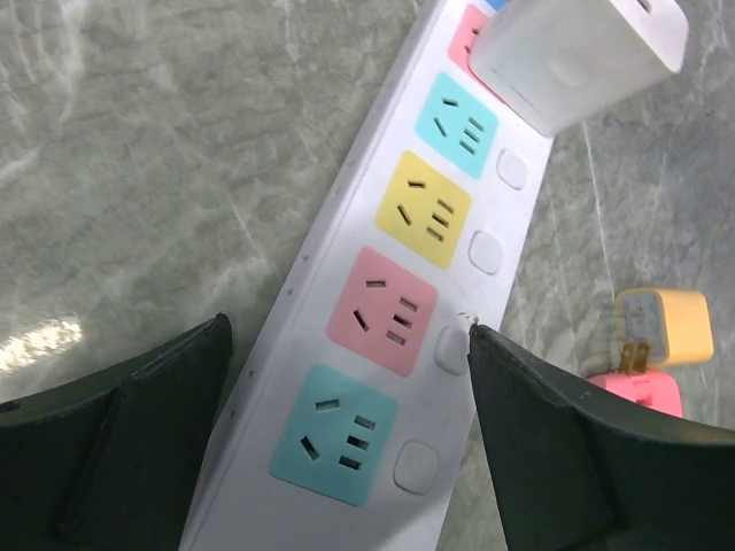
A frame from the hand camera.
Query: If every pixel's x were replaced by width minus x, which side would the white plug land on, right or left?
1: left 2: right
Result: 1: left
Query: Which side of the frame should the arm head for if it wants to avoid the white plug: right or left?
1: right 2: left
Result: 2: left
